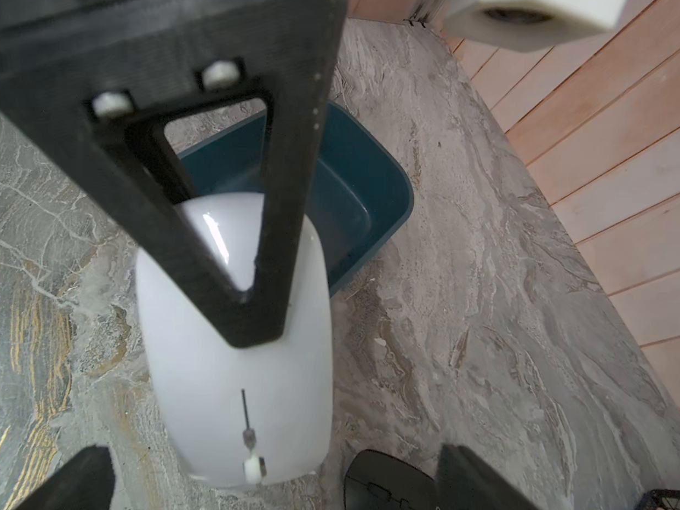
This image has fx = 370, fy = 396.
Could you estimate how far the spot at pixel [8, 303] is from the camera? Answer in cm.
approx. 23.9 centimetres
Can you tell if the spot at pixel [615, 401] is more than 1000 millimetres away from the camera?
nope
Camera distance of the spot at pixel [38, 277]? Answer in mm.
approx. 255 millimetres
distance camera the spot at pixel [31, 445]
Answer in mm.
approx. 214 millimetres
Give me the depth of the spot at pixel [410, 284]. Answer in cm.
approx. 42.1 centimetres
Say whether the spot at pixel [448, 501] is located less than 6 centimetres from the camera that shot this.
nope
